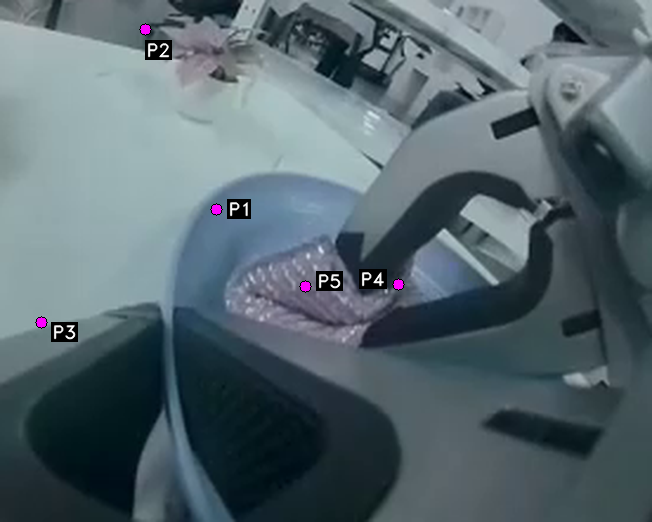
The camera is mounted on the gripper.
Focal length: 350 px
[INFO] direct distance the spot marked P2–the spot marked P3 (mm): 2522
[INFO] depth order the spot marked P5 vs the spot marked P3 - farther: spot marked P5
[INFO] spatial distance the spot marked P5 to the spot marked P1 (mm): 54
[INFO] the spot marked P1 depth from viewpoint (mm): 156
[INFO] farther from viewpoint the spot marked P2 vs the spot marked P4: spot marked P2
